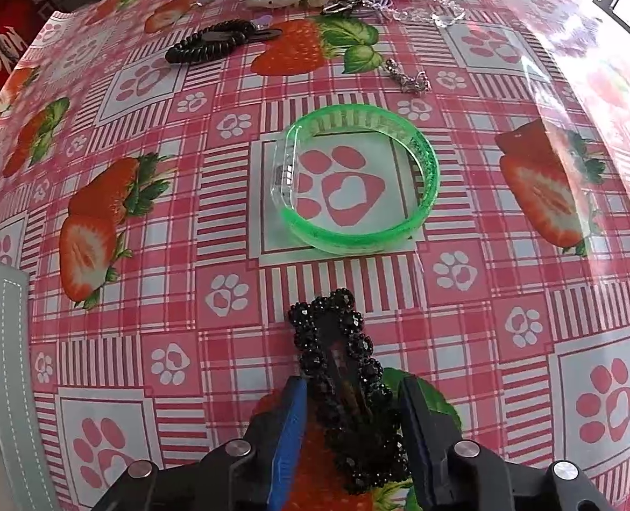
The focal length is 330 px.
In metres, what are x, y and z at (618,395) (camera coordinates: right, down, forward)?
(0.151, 0.065, 0.103)

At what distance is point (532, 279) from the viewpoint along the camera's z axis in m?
0.13

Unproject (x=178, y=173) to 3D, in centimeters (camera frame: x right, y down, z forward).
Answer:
(-7.3, -4.5, 16.3)

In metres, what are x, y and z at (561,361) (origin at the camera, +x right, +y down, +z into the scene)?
(0.111, 0.045, 0.114)

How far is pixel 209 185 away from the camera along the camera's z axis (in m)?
0.16

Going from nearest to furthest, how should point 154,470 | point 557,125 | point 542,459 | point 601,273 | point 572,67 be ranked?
point 154,470, point 542,459, point 601,273, point 557,125, point 572,67

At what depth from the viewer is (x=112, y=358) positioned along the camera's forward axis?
0.441ft

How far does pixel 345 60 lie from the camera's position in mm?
183

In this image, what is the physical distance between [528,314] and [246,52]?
0.753 feet

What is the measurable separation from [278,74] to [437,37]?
0.379ft

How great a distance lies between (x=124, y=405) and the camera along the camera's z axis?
0.13m

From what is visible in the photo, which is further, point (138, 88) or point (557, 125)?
point (138, 88)

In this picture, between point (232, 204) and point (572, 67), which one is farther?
point (572, 67)

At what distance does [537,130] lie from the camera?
156 millimetres

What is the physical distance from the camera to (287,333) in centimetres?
13.1

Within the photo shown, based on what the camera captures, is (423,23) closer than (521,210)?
No

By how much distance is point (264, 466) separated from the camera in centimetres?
6.8

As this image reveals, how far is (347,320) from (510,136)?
0.14 meters

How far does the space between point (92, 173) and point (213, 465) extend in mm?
191

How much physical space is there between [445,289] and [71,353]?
0.624 feet

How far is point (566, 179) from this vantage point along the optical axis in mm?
144

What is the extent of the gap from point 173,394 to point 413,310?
11.0 cm

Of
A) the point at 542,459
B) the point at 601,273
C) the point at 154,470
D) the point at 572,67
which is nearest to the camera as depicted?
the point at 154,470
